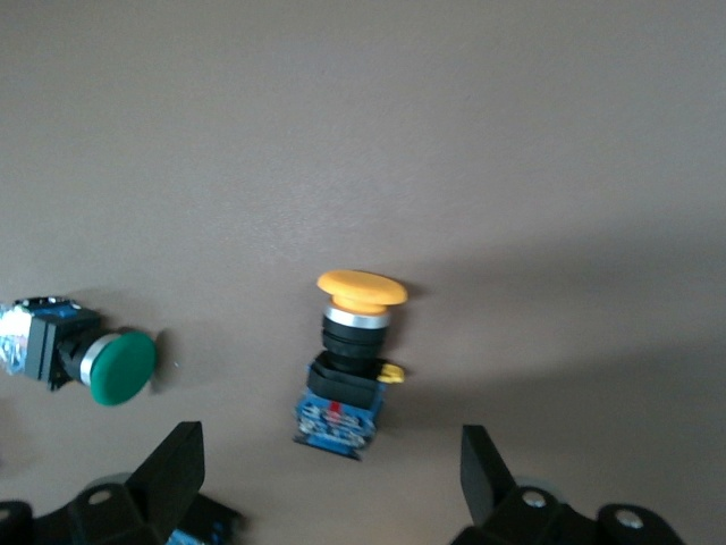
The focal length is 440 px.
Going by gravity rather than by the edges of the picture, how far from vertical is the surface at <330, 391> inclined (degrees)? Approx. 83°
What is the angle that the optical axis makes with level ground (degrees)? Approx. 77°
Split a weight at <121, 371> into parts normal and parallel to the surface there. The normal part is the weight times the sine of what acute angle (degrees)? Approx. 10°
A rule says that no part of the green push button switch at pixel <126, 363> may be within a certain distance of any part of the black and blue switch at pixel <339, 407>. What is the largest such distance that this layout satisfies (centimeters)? Approx. 9.1 cm
